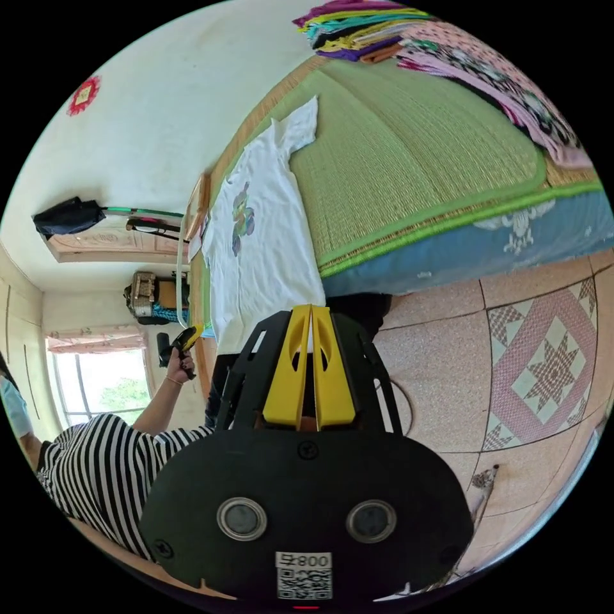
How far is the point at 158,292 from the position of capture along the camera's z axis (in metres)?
2.27

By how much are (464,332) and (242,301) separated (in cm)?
94.4

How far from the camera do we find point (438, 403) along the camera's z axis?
70.3 centimetres

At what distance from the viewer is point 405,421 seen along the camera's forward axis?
0.82 meters

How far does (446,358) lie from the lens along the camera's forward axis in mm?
695

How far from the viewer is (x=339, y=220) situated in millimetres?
312

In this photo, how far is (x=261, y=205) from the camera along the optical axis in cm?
51.1

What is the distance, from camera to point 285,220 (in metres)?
0.41

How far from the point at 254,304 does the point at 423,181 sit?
49.4 centimetres

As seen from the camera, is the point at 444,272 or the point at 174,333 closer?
the point at 444,272

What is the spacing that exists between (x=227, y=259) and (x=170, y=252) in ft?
7.39

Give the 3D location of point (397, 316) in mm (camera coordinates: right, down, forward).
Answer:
(461, 23, 872)

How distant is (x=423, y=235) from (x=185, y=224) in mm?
1739

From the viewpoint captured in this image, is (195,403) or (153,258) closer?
(153,258)

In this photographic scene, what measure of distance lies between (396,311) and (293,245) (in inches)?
27.82

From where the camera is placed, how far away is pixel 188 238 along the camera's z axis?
46.28 inches

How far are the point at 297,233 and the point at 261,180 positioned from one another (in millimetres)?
344

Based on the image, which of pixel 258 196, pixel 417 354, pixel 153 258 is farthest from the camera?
pixel 153 258

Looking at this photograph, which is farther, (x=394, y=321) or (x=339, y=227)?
(x=394, y=321)

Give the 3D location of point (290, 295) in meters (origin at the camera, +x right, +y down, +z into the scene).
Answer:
(-0.042, -0.038, 0.394)

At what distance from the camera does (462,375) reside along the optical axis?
63.2 centimetres

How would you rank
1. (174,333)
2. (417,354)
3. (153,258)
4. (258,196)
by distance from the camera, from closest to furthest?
(258,196), (417,354), (153,258), (174,333)

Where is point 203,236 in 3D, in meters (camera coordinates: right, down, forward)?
(-0.727, -0.514, 1.033)
